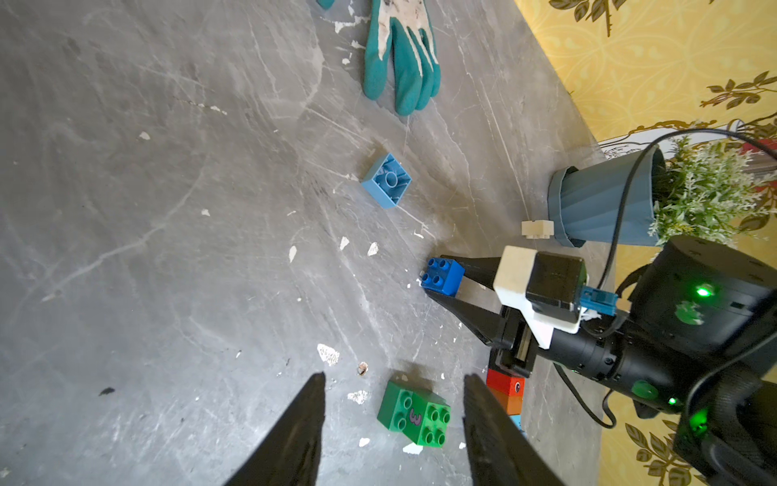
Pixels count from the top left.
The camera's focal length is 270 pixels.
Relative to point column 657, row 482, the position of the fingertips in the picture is higher.
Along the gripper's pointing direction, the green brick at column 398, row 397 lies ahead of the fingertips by 88 millimetres.
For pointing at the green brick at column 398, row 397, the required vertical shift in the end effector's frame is down.
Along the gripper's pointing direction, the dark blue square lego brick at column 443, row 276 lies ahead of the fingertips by 155 millimetres.
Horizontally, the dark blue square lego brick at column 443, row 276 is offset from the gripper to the right.
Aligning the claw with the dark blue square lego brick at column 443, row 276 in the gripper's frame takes 52 millimetres to the right and 62 millimetres down.
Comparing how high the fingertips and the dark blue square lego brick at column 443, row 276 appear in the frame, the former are lower.
